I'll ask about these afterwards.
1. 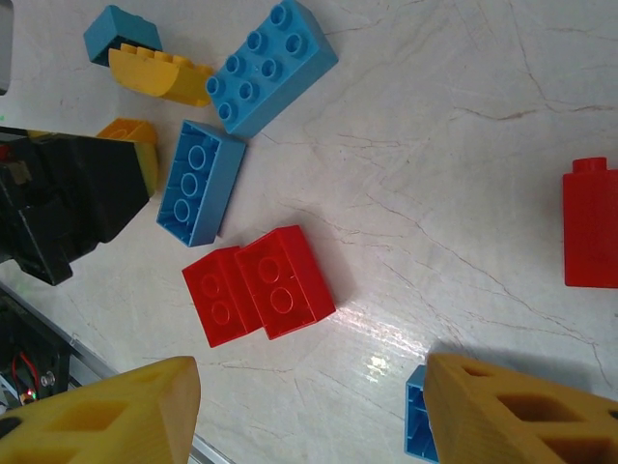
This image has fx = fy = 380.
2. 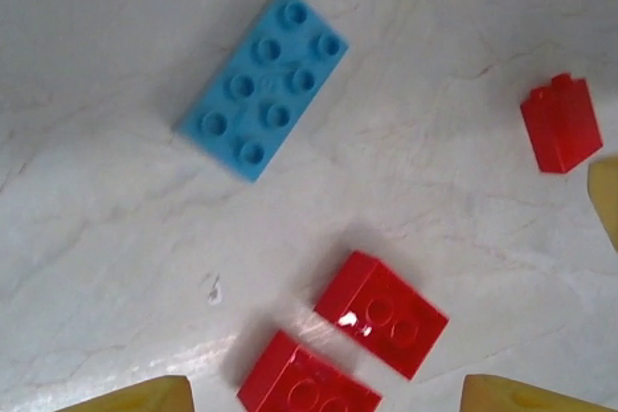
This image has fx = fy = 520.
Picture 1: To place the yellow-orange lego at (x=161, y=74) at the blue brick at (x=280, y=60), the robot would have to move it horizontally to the right in the image.
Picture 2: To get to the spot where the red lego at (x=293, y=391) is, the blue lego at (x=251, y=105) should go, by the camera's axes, 0.01 m right, 0.10 m down and 0.02 m forward.
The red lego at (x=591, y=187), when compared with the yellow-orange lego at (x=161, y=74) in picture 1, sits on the right.
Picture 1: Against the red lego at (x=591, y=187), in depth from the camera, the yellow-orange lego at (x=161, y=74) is farther.
